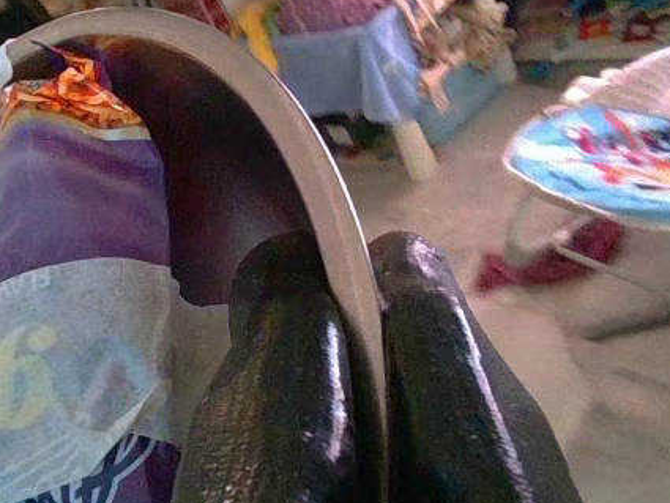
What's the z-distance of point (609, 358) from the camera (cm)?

about 102.1 cm

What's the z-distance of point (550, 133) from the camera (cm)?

about 97.5 cm

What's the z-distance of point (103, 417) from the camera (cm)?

about 8.7 cm

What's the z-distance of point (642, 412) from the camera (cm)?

about 94.4 cm

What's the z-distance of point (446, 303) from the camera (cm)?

about 7.4 cm

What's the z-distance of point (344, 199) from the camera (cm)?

about 8.3 cm

